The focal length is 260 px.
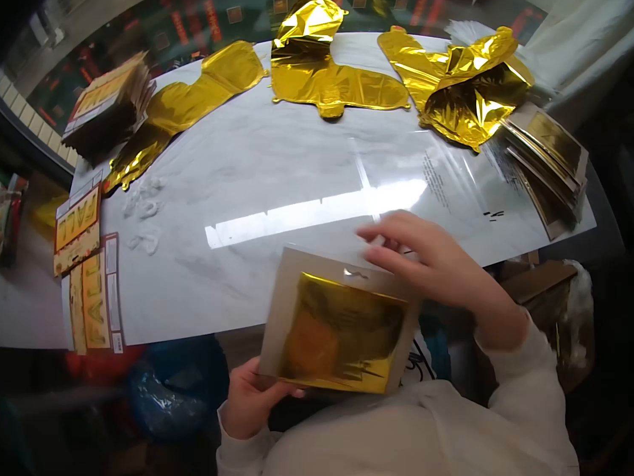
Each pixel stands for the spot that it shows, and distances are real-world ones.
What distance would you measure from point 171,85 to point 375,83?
1.462 ft

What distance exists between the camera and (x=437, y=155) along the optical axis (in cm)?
38.3

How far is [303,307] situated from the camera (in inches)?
11.85

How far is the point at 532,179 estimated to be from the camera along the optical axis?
0.369 m

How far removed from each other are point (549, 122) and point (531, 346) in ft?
1.624

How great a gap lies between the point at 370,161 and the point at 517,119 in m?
0.362

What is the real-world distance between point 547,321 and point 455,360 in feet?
1.499

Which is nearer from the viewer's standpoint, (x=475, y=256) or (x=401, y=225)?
(x=401, y=225)

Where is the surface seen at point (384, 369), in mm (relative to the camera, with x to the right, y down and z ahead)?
(85, 171, 299)

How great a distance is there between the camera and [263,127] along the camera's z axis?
0.403 metres

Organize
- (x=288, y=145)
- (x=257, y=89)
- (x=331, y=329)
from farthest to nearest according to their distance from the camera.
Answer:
(x=257, y=89) → (x=288, y=145) → (x=331, y=329)

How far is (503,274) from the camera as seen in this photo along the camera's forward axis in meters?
0.887

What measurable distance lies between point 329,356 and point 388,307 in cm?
9.5

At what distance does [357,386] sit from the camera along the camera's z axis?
0.292 meters

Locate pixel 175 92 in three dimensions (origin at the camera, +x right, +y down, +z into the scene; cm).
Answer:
(-31.8, -31.5, 44.2)

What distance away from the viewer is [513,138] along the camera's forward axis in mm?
375

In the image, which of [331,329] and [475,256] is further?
[475,256]

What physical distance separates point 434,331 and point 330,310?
0.444 meters

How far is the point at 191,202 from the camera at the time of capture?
0.372 metres

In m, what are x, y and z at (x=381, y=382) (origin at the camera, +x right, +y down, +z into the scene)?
(0.080, 0.187, 0.295)

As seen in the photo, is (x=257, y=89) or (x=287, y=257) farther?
(x=257, y=89)

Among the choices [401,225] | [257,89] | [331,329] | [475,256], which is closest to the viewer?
[401,225]

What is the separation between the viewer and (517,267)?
2.839 ft
